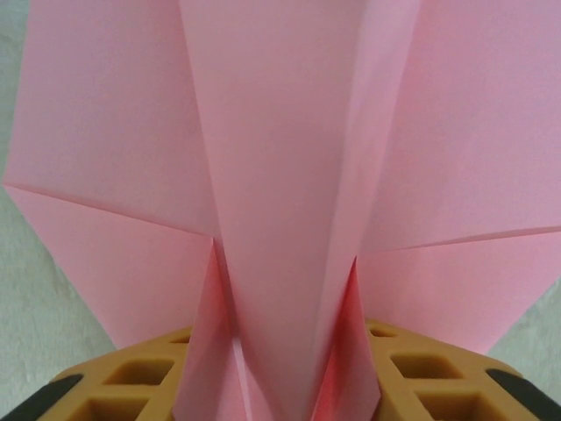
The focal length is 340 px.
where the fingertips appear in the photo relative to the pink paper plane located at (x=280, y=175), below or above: below
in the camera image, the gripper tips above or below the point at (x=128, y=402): above
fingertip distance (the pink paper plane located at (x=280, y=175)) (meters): 0.045
